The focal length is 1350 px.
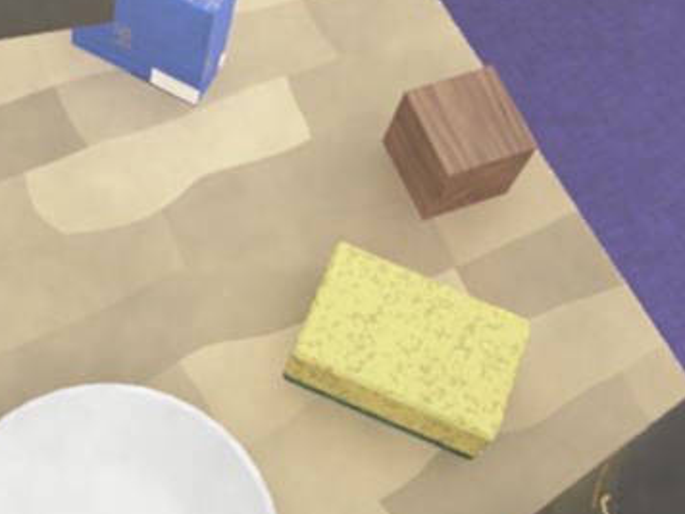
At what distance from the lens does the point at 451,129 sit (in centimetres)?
67.4

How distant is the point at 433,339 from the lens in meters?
0.640

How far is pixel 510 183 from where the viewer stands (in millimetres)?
713

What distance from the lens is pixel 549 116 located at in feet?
6.236

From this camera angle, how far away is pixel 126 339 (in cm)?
64.6

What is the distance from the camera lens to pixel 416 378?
630mm

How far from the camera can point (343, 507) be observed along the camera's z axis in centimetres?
63.4
